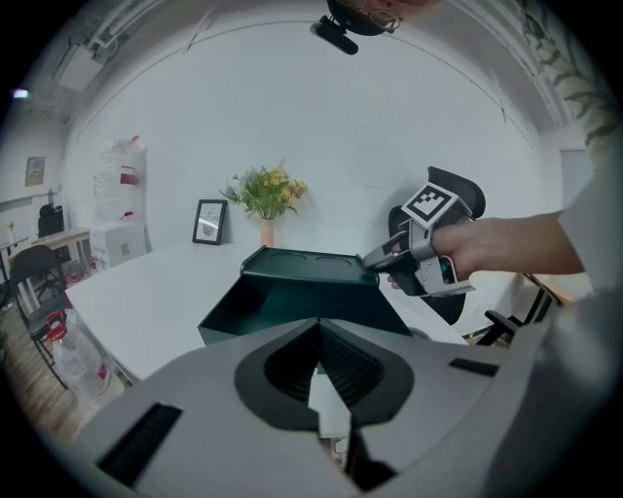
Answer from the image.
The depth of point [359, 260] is 13.5 in.
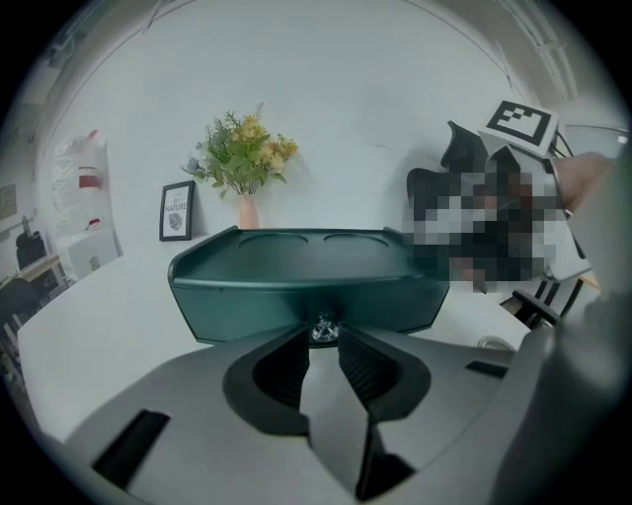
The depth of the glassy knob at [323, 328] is 4.2 in.
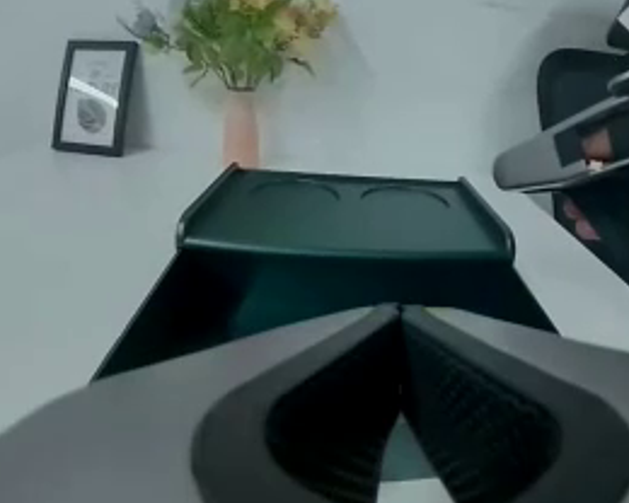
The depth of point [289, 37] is 16.9 in.
